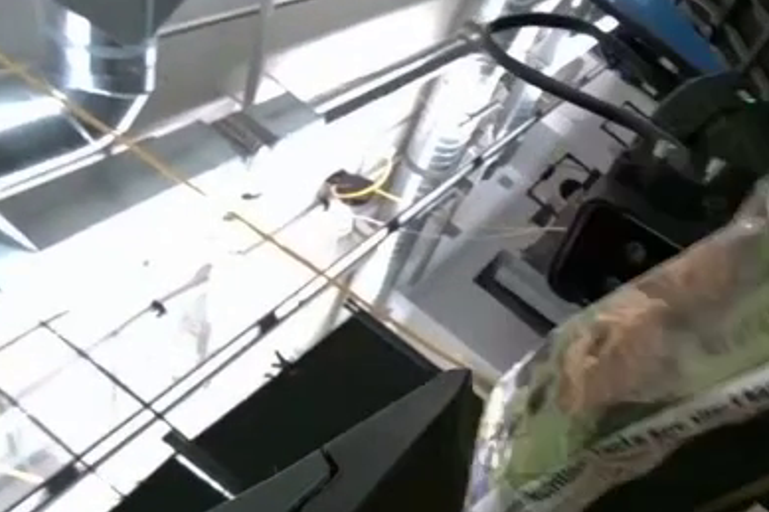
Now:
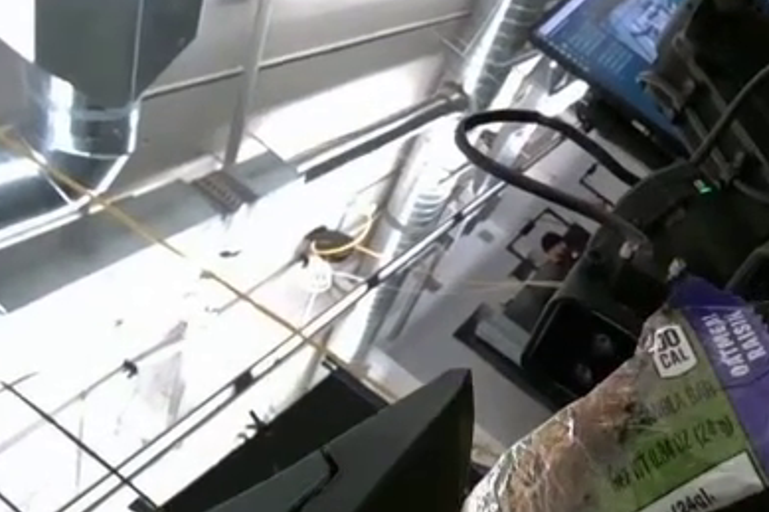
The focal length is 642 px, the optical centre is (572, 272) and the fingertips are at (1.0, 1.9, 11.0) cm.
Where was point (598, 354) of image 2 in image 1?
[629, 265]
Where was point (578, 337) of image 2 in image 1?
[609, 245]
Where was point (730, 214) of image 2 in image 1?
out of view
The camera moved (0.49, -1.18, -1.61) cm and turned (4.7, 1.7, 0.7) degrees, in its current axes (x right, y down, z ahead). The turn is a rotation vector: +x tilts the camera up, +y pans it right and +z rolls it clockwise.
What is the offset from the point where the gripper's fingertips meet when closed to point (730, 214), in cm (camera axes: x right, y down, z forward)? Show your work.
In image 1: out of view, so can't triangulate
Depth ≈ 28.2 cm
Right of the camera = (x - centre x) × depth / focal length = (730 - 572) × 28.2 / 642 = 6.9 cm
Down from the camera = (y - centre y) × depth / focal length = (214 - 272) × 28.2 / 642 = -2.5 cm
Offset = (right, down, depth) - fingertips = (6.9, -2.5, 28.2) - (1.0, 1.9, 11.0) = (5.9, -4.4, 17.2) cm
Is that point where the fingertips would close? no
